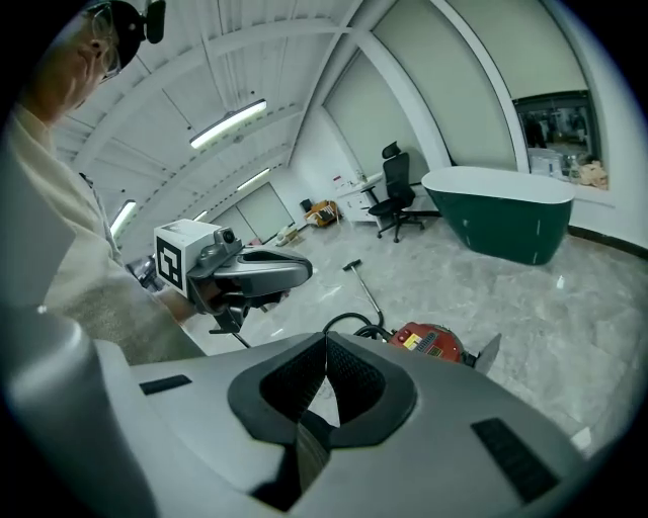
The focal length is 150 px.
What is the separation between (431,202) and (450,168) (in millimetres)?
632

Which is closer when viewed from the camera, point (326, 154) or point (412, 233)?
point (412, 233)

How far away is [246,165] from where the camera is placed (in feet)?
11.946

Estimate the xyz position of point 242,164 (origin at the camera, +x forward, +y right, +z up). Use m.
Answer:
(3.473, -2.216, 2.527)

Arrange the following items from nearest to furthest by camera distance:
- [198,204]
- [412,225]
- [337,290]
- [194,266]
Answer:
[194,266]
[337,290]
[412,225]
[198,204]

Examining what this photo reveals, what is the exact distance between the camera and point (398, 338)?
0.520 metres

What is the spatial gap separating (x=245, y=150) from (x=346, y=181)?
8.222ft

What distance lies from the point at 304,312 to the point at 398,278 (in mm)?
1073

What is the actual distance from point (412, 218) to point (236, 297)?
2559 millimetres

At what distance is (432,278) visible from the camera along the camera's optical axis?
1121mm

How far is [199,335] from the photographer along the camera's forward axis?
2546mm

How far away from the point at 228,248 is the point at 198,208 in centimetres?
503.5

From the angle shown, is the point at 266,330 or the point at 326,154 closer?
the point at 266,330

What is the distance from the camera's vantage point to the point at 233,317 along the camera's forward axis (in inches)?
7.06

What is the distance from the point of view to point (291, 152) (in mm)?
4271

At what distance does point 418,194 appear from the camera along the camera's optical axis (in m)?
1.901

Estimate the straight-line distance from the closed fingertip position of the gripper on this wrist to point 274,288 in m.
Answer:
0.074

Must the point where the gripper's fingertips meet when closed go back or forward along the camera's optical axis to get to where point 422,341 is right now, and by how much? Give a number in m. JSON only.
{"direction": "forward", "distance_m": 0.316}

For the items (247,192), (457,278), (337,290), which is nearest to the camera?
(457,278)

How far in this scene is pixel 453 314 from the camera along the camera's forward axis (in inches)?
31.41

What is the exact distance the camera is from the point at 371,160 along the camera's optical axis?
2438 mm

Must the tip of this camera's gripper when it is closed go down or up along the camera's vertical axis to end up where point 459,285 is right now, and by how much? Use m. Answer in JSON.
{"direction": "down", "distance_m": 0.158}

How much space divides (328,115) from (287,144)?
1915 millimetres

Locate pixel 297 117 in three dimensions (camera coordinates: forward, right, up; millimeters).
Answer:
(2686, -610, 3132)

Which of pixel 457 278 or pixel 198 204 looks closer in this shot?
pixel 457 278

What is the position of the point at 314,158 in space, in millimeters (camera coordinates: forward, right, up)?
(3650, -268, 2649)

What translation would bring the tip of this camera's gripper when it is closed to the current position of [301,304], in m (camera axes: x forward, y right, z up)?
(1.747, -0.283, -0.528)
